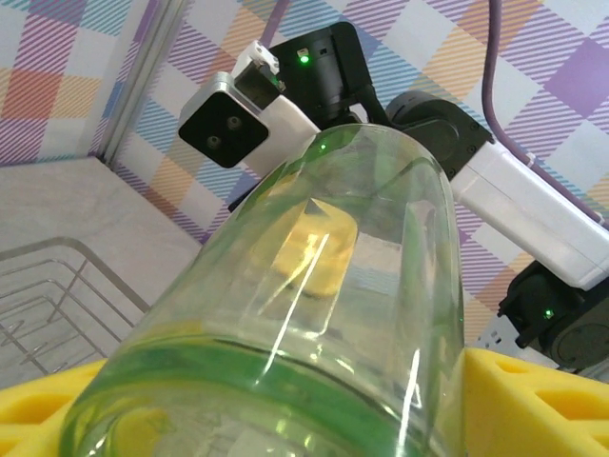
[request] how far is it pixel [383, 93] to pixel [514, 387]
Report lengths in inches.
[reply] 26.7 inches
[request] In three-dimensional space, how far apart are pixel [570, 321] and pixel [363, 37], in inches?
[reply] 21.6 inches
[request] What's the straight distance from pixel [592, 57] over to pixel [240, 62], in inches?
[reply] 25.1 inches
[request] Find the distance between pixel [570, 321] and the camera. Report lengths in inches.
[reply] 13.6 inches
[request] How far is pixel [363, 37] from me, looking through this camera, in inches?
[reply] 26.1 inches
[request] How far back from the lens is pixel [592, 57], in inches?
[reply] 22.8 inches
